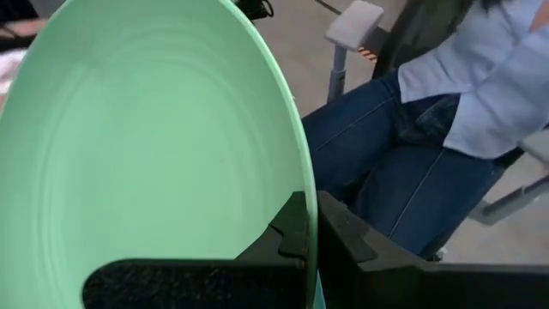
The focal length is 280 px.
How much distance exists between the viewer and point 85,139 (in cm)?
18.4

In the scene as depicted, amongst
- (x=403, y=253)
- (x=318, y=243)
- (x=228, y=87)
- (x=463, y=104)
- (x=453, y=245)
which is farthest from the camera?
(x=453, y=245)

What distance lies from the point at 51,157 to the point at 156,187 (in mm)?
80

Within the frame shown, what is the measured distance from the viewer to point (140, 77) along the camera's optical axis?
0.554 feet

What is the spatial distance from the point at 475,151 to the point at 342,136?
0.912ft

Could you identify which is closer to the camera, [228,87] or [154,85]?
[228,87]

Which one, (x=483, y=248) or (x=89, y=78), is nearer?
(x=89, y=78)

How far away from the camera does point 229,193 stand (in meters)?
0.148

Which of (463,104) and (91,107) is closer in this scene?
(91,107)

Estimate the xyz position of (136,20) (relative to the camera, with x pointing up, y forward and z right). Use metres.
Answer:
(0.079, 0.158, -0.080)

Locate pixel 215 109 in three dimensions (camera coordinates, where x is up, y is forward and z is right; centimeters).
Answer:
(2.6, 15.1, -3.3)

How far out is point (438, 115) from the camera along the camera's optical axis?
58.2 centimetres

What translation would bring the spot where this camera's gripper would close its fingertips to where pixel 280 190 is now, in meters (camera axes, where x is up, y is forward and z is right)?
(0.004, 0.016, -0.009)

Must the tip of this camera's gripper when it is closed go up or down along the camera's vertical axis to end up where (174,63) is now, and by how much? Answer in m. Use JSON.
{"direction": "up", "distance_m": 0.073}

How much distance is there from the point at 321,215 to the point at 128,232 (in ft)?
0.466

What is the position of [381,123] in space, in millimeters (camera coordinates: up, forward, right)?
(80, 652, 246)

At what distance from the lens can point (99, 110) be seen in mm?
180

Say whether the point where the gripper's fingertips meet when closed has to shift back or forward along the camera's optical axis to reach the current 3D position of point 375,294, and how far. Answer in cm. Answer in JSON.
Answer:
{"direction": "back", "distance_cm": 6.2}

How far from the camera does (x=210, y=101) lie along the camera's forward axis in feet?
0.498

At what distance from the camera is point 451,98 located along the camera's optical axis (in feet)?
1.850

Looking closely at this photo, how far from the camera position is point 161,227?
16.6cm

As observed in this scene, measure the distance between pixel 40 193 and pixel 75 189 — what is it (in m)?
0.023

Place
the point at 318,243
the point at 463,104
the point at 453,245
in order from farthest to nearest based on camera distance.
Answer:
the point at 453,245, the point at 463,104, the point at 318,243

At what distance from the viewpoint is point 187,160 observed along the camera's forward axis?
162 millimetres

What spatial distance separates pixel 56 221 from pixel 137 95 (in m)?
0.102

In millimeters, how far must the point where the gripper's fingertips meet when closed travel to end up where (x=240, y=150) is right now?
51

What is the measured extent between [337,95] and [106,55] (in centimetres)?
84.3
